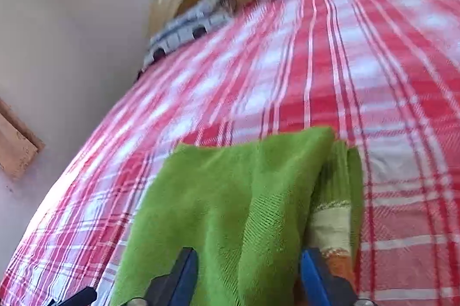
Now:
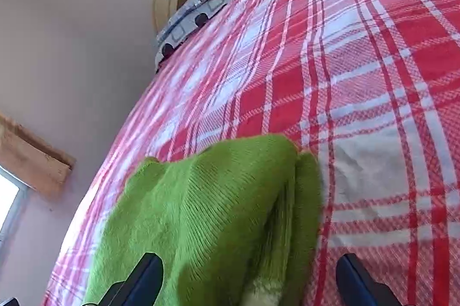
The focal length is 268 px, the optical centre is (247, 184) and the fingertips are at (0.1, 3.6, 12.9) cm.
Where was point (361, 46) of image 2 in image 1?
[383, 88]
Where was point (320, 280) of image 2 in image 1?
[373, 236]
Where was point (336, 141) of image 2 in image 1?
[369, 147]
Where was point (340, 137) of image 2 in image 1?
[371, 145]
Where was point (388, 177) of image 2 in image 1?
[406, 169]
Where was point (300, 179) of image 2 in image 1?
[350, 162]
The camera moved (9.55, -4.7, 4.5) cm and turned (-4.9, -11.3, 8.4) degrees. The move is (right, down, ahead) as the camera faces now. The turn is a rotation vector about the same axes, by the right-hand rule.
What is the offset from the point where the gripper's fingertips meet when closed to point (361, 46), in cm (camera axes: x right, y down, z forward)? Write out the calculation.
Same point in image 1: (383, 88)
Lens distortion: too large to triangulate
Depth by eye ~ 18.0 cm
Right of the camera ~ 9.1 cm
Down from the camera ~ -11.1 cm
From the fingertips = (right, down, depth) - fingertips = (9.1, -11.1, 18.0) - (0.1, 3.6, 12.9) = (9.0, -14.7, 5.1) cm
Would the fingertips close on that exact spot? no
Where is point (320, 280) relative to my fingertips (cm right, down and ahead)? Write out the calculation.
Same point in image 1: (373, 236)
Lens distortion: too large to triangulate
Depth by eye ~ 11.9 cm
Right of the camera ~ 3.5 cm
Down from the camera ~ 4.6 cm
From the fingertips = (right, down, depth) - fingertips = (3.5, 4.6, 11.9) - (0.1, 3.6, 12.9) = (3.4, 1.0, -1.0) cm
Would the fingertips close on that exact spot? maybe
